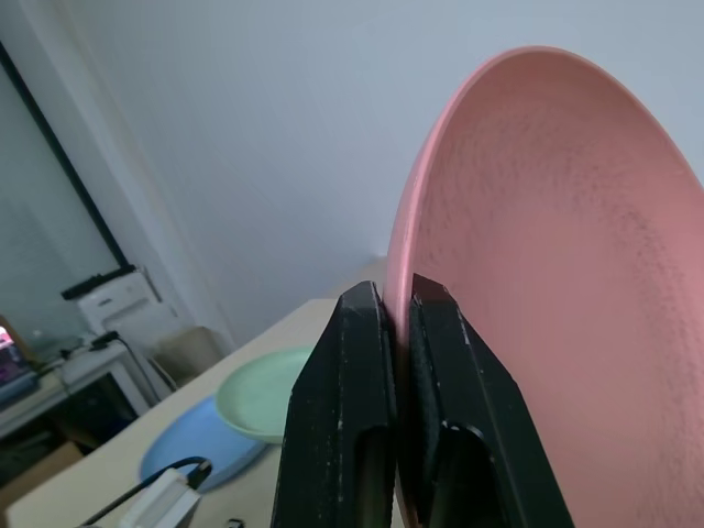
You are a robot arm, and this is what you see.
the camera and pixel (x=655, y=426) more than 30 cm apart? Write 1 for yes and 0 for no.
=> 0
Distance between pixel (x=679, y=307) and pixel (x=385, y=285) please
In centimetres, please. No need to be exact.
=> Somewhere around 17 cm.
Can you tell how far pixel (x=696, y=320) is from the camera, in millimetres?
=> I'd say 180 mm.
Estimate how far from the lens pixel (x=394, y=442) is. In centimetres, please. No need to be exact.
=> About 6 cm from the camera.
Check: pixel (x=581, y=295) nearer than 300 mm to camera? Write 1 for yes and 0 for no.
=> 1
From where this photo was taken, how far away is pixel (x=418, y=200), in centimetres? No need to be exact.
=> Its depth is about 9 cm.
